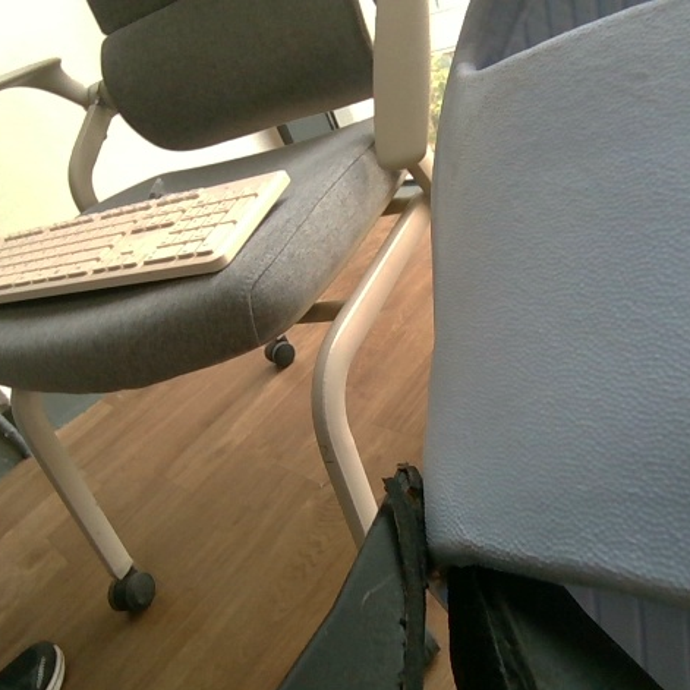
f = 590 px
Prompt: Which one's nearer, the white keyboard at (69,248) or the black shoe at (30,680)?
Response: The white keyboard

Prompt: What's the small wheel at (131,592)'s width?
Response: Around 2.4 inches

